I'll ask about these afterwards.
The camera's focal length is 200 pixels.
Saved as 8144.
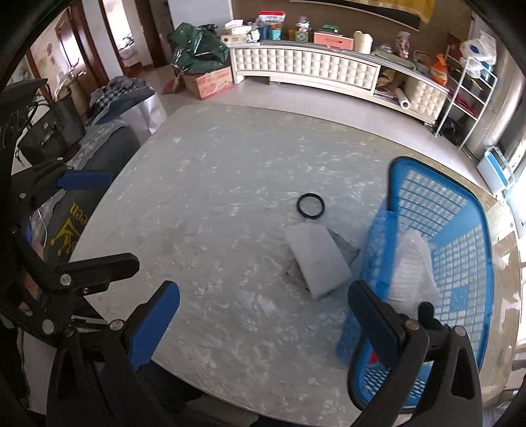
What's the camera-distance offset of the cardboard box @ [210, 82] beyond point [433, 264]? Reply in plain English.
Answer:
38.5 inches more distance.
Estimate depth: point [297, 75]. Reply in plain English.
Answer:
I'd estimate 47.2 inches.
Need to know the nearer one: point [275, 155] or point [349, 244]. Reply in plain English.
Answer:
Point [349, 244] is closer.
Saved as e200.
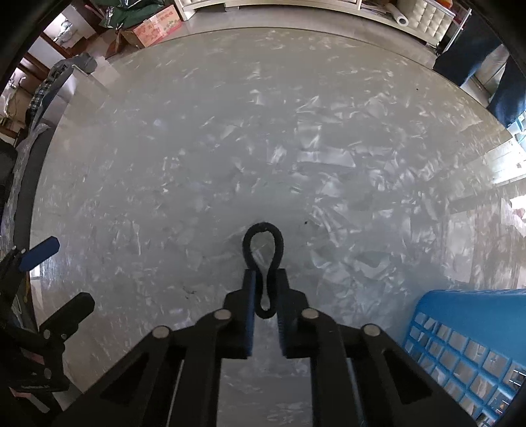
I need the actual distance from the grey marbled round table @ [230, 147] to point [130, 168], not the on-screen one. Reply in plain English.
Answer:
I'd say 3.0 inches.
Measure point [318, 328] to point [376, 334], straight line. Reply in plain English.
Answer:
About 0.9 inches, straight-line.
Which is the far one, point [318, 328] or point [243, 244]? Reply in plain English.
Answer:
I'd go with point [243, 244].
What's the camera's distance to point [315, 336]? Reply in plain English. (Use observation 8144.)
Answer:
Its depth is about 8.9 inches.
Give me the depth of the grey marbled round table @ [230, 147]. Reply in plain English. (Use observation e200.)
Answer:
It's 4.3 inches away.
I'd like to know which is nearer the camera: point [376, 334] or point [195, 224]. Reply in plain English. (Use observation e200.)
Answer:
Going with point [376, 334].
